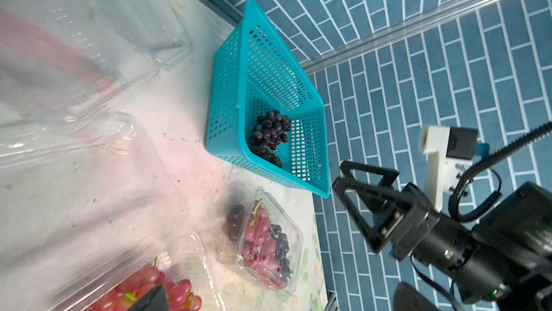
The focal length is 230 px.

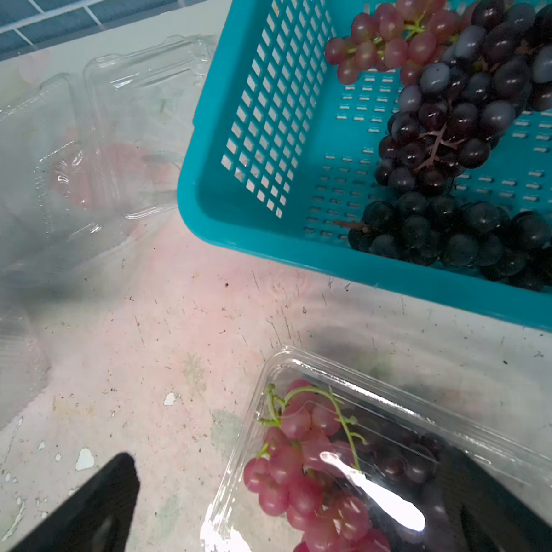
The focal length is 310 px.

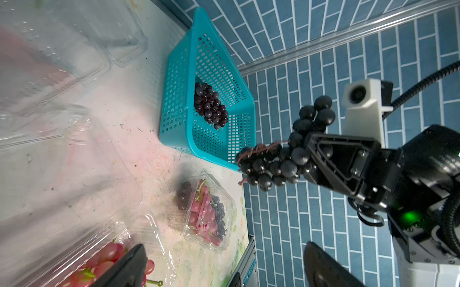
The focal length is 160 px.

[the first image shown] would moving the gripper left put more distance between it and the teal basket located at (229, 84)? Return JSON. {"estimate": false}
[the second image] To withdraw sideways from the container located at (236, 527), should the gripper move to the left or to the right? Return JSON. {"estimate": "right"}
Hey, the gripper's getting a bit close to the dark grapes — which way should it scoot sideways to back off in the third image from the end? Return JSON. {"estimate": "right"}
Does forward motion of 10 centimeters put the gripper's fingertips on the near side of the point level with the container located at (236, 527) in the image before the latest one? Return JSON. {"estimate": false}
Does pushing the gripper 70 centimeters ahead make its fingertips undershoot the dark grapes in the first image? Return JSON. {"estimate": false}
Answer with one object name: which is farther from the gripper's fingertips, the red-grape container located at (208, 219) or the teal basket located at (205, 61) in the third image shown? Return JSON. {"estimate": "teal basket"}
